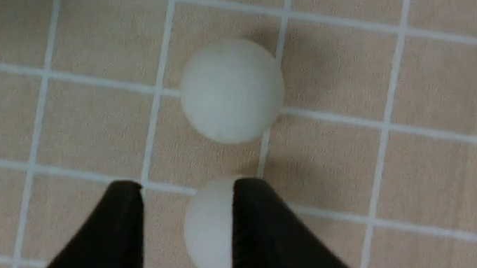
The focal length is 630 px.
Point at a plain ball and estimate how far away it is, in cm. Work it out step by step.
Position in the image: (232, 79)
Endpoints: (232, 39), (232, 143)
Size in the image = 143 − 39 = 104 px
True size ≈ 3.9 cm
Depth = focal length × true size / size in the image = 630 × 3.9 / 104 = 23.6 cm
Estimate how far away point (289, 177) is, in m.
0.266
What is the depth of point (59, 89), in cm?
26.6
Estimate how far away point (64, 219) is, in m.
0.268
